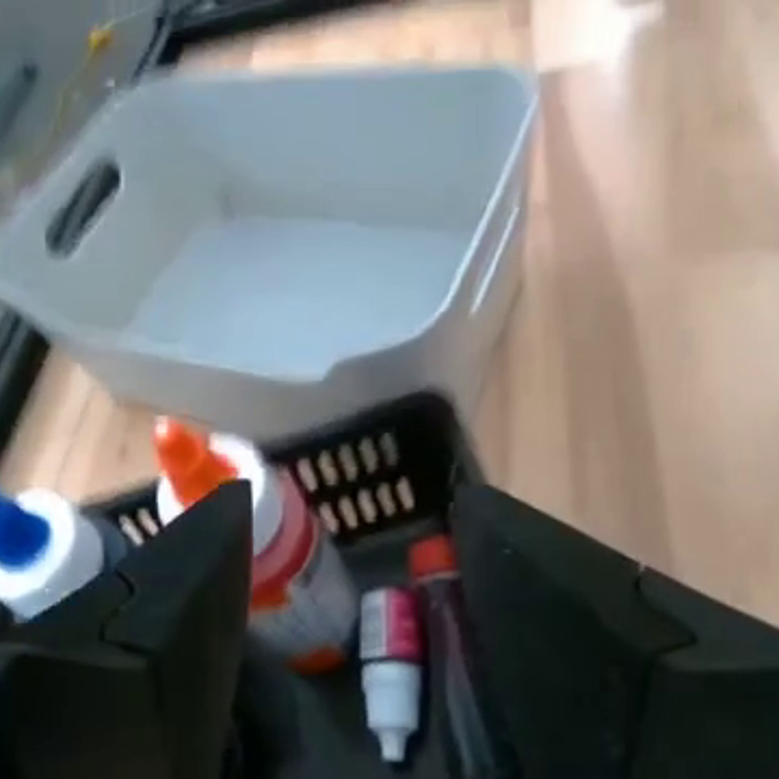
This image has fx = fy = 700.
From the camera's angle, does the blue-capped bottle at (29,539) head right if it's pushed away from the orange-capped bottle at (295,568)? no
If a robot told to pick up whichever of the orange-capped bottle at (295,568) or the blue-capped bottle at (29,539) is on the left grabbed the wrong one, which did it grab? the orange-capped bottle
